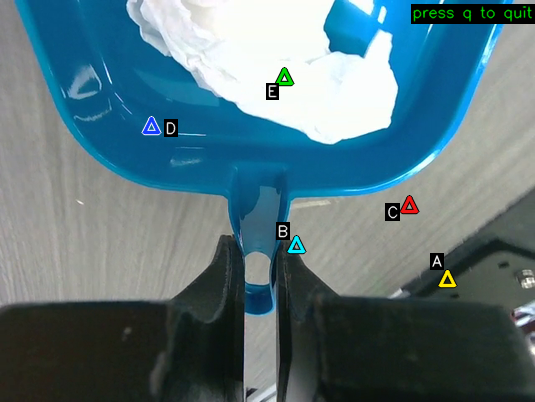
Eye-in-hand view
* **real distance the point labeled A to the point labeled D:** 21.0cm
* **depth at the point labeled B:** 20.2cm
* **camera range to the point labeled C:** 17.6cm
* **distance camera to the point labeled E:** 10.3cm
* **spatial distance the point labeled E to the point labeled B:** 11.9cm
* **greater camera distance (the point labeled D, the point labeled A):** the point labeled A
